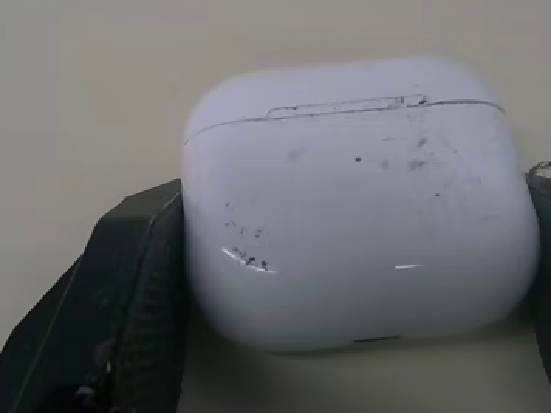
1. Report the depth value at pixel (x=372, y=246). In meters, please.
0.078 meters
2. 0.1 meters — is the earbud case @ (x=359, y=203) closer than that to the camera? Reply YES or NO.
YES
